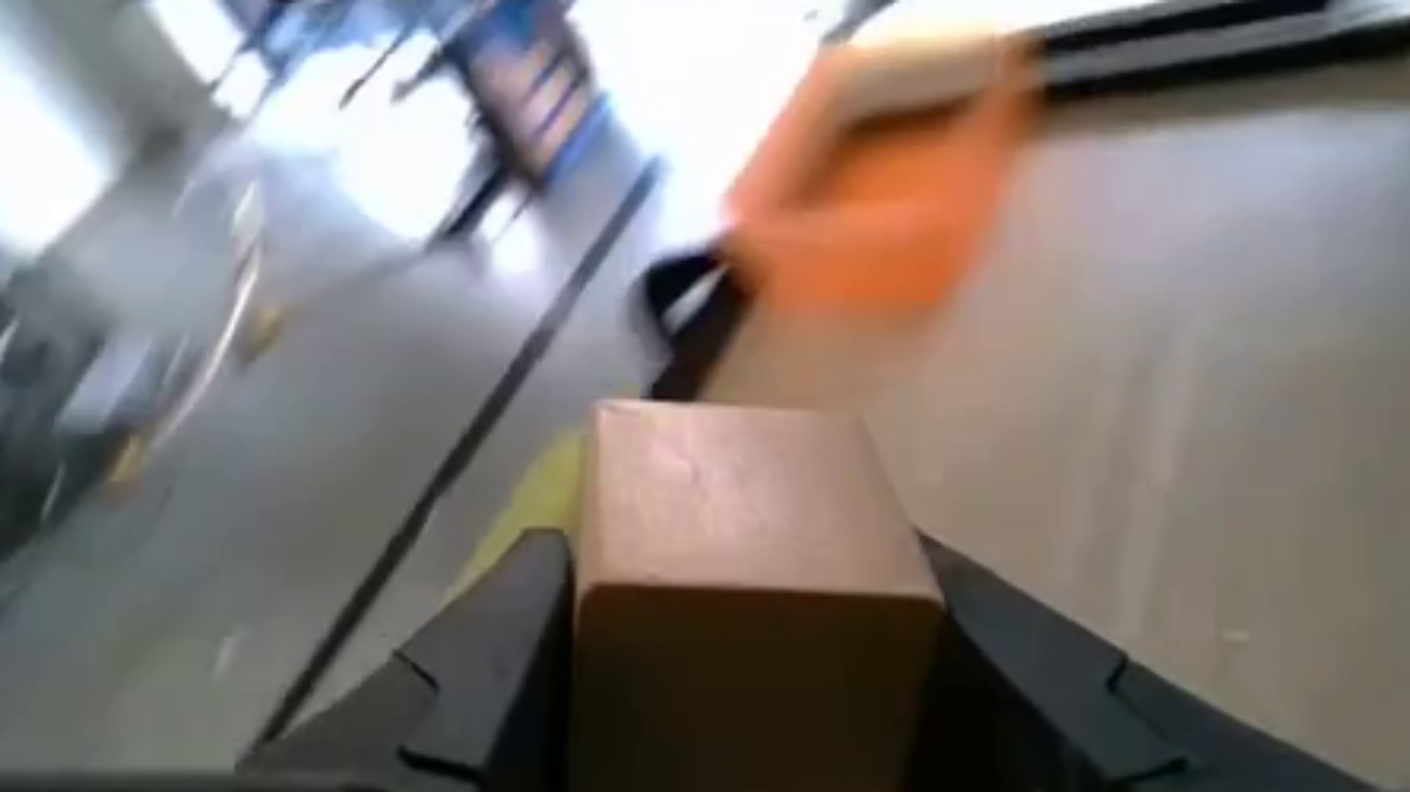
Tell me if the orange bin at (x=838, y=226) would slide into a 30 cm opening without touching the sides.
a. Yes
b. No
a.
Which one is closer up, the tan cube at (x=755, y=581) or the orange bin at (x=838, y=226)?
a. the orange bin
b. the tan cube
b.
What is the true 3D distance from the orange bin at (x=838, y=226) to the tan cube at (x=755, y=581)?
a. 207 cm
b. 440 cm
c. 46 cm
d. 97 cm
c.
